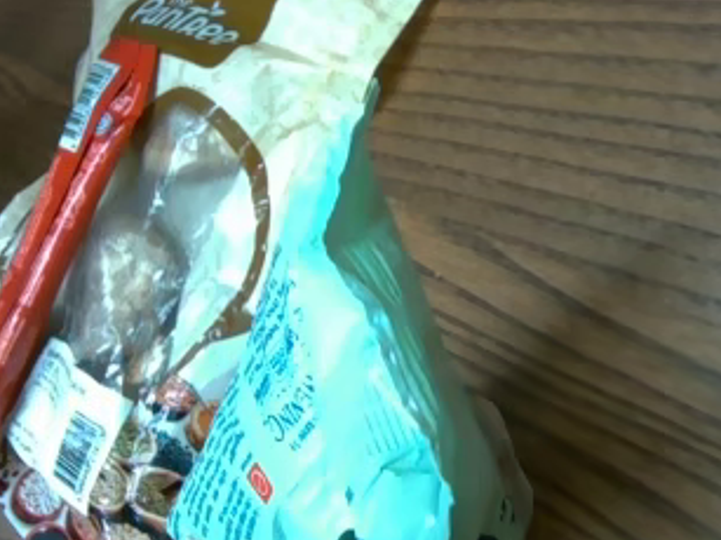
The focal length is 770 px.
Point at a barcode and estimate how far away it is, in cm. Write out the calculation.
Location: (88, 435)
Edge pixels: (65, 482), (90, 421)
Span in pixels = √((90 − 65)² + (482 − 421)²) = 66 px
Physical span ≈ 2.1 cm
Distance = focal length × physical span ÷ span in pixels = 770 × 2.1 ÷ 66 = 24.5 cm
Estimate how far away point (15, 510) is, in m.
0.250
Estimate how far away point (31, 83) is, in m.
0.337
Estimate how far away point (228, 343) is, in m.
0.235
